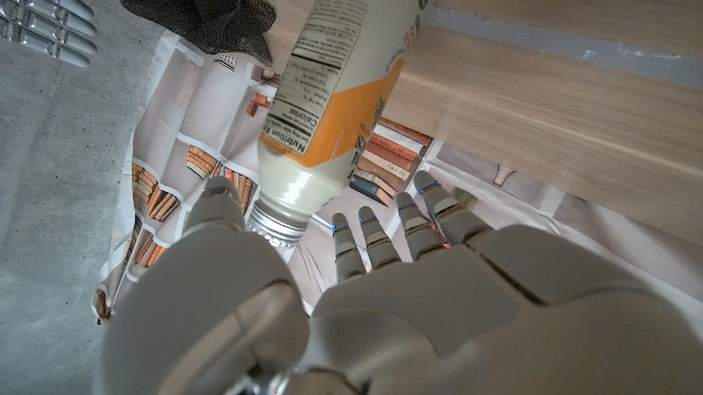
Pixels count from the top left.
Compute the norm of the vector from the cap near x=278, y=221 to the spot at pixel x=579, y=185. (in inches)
Approximately 15.0 inches
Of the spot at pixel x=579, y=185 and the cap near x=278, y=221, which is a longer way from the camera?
The spot at pixel x=579, y=185
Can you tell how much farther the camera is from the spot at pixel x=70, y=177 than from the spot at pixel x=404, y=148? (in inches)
Approximately 10.3 inches
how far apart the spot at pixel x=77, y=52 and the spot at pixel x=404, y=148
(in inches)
Approximately 18.5 inches
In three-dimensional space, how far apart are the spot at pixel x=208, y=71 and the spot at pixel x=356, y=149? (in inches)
Approximately 28.9 inches
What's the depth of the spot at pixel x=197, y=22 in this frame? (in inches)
Approximately 13.2 inches
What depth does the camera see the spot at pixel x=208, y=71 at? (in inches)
Approximately 26.9 inches
